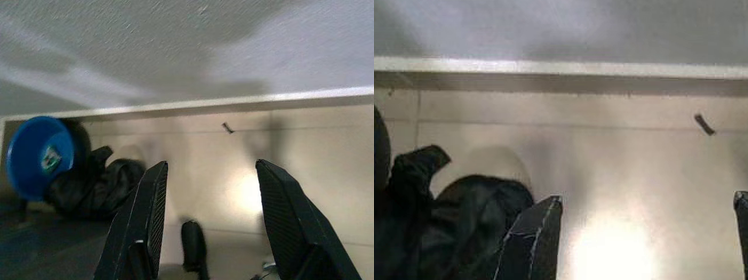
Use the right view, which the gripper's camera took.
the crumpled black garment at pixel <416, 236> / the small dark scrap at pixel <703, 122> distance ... 0.458 meters.
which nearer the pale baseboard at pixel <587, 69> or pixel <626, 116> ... The pale baseboard at pixel <587, 69>.
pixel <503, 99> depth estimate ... 0.750 meters.
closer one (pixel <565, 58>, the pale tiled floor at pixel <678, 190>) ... Pixel <565, 58>.
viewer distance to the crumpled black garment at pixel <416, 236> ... 0.642 meters.
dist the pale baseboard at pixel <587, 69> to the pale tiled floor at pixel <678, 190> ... 0.241 meters.
